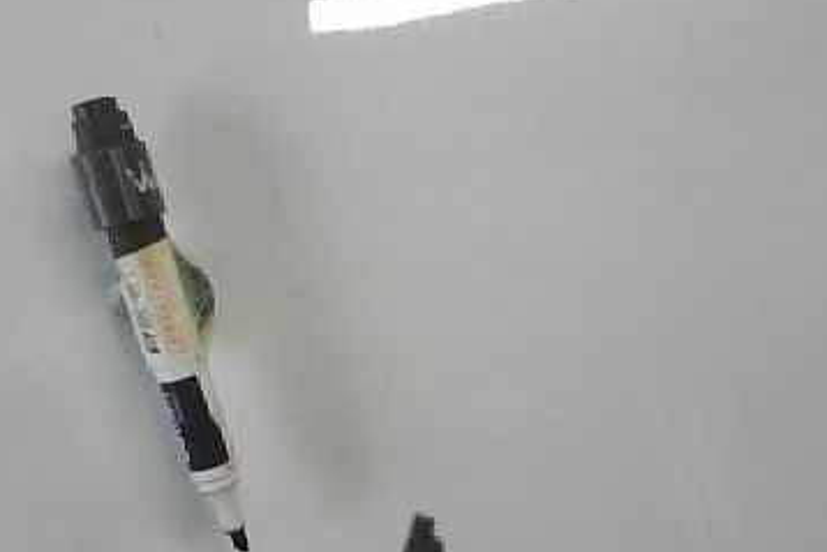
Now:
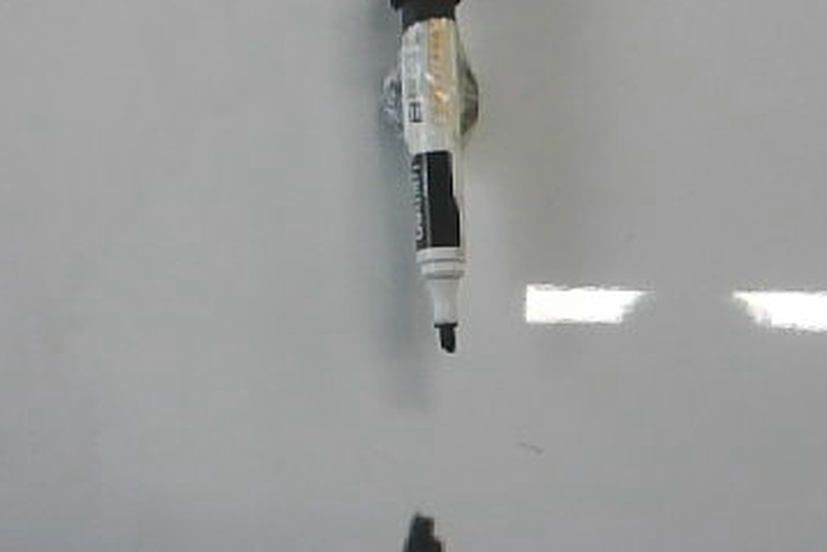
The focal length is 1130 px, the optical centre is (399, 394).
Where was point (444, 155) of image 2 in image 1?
[192, 381]
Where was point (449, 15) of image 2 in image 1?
[158, 234]
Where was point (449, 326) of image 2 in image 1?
[238, 532]
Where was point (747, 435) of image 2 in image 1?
[523, 532]
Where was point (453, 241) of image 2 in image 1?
[221, 458]
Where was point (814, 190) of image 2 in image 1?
[545, 304]
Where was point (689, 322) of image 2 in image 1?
[454, 447]
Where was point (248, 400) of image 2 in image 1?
out of view
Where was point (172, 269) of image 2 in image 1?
out of view
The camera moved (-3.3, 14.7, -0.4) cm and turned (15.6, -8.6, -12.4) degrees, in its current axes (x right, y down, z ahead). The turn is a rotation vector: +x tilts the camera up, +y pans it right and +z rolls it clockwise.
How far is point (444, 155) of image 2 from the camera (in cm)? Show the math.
In image 1: (192, 381)
Lens distortion: small
Corrected for the turn = (192, 381) rotated by (-15.6, 8.6, 12.4) degrees = (334, 664)
Disparity in y = 664 - 155 = 509 px
Pixels from centre = 664 - 394 = 270 px
Depth = (focal length × move down - pixels from centre × move ahead) / disparity = (1130 × 14.7 - 270 × (-0.4)) / 509 = (16611 - (-108)) / 509 = 16719 / 509 = 32.8 cm
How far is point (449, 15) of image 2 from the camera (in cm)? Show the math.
In image 1: (158, 234)
Lens distortion: small
Corrected for the turn = (158, 234) rotated by (-15.6, 8.6, 12.4) degrees = (338, 513)
Disparity in y = 513 - 15 = 498 px
Pixels from centre = 513 - 394 = 119 px
Depth = (focal length × move down - pixels from centre × move ahead) / disparity = (1130 × 14.7 - 119 × (-0.4)) / 498 = (16611 - (-47.6)) / 498 = 16658.6 / 498 = 33.5 cm
